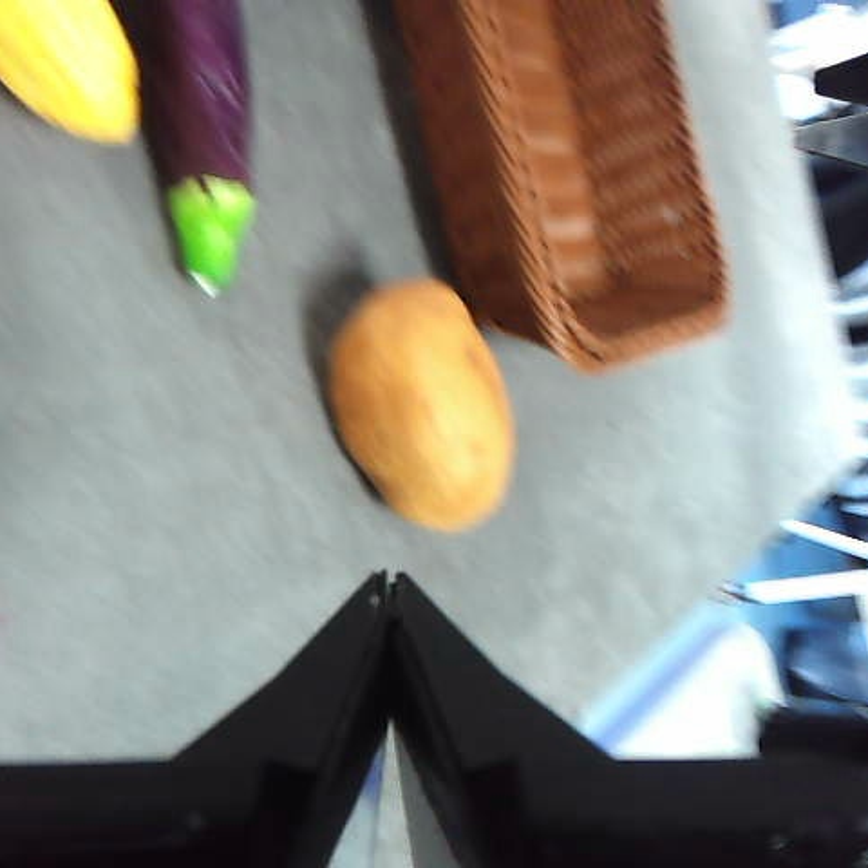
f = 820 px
(1) Verify: TCP axis passes within 50 millimeters of the eggplant. Yes or no?
Solution: No
(2) Verify: TCP axis passes within 50 millimeters of the wicker basket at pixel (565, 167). Yes or no?
Solution: No
(3) Is the corn sitting left or right of the fingertips?
Solution: left
(4) how far in front of the tool tip is the eggplant, along the approach
I need it in millimetres. Digits only.
Solution: 157
(5) Does the TCP fall short of the wicker basket after 500 millimeters along its heading? Yes or no?
Solution: No
(6) Determine if the end effector, advanced 300 millimeters along its pointing direction, would still be short of the corn. Yes or no?
Solution: No
